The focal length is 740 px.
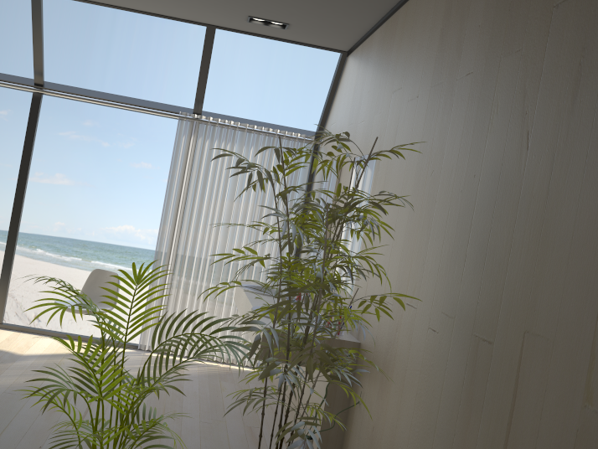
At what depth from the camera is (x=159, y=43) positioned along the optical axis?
1639 centimetres

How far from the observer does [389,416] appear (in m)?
3.32

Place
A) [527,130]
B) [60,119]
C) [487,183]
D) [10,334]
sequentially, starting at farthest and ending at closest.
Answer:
[60,119], [10,334], [487,183], [527,130]

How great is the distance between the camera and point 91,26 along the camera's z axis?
52.6 ft

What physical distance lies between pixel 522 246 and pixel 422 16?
6.50 feet

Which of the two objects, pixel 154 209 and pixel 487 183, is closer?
pixel 487 183

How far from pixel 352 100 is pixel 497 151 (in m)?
2.90

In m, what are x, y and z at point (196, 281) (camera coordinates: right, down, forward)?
(-0.88, 0.49, 6.35)

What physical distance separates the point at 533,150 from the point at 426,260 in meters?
0.93

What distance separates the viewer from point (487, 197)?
8.71 ft

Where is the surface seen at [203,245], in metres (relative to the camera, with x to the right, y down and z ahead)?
(-0.82, 0.18, 6.35)

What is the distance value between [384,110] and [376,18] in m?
0.83

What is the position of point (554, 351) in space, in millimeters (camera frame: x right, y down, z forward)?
(681, 339, 2034)

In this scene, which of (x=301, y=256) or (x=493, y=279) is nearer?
(x=493, y=279)

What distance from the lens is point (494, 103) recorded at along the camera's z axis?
2.74m

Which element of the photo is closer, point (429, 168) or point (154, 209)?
point (429, 168)

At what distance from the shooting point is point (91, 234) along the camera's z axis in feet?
53.4

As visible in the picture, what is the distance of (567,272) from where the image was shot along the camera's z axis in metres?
2.04

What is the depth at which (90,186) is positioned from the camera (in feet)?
53.2

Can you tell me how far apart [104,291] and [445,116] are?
3728 millimetres

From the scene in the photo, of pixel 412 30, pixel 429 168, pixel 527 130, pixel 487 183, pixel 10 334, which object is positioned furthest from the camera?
pixel 10 334

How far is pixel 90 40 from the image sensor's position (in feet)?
52.6

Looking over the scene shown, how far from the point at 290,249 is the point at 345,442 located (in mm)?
1630
